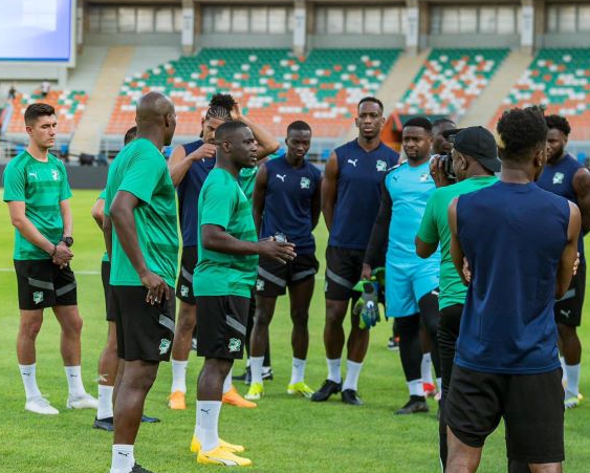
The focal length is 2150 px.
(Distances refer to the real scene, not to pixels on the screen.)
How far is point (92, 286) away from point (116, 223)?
1925 centimetres

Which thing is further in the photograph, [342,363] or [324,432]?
[342,363]

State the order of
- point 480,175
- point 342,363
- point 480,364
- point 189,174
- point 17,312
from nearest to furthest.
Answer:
point 480,364 < point 480,175 < point 189,174 < point 342,363 < point 17,312

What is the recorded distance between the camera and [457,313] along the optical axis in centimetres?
1064

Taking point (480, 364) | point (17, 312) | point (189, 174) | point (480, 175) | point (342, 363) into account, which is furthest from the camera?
point (17, 312)

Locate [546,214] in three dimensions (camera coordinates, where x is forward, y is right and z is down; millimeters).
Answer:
(8116, 947, -83)

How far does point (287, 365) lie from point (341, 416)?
439 cm

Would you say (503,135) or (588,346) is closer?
(503,135)

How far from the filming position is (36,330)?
50.6 feet

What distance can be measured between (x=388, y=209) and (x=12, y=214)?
2797mm

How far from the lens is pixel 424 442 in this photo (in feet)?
46.7

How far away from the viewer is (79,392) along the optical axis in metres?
15.9

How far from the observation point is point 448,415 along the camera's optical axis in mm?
8587

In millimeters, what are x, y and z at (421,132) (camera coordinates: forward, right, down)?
(15044, 885, -724)

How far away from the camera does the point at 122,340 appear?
1167 cm

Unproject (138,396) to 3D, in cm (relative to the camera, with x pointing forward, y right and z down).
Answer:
(1148, -83, 86)

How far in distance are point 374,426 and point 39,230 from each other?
2.73 metres

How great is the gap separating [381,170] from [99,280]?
1544 cm

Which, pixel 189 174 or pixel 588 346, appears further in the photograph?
pixel 588 346

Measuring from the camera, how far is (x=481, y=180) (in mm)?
9957

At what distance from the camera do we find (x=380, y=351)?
21.8 meters

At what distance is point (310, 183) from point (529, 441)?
946 centimetres

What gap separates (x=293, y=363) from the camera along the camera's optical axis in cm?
1729
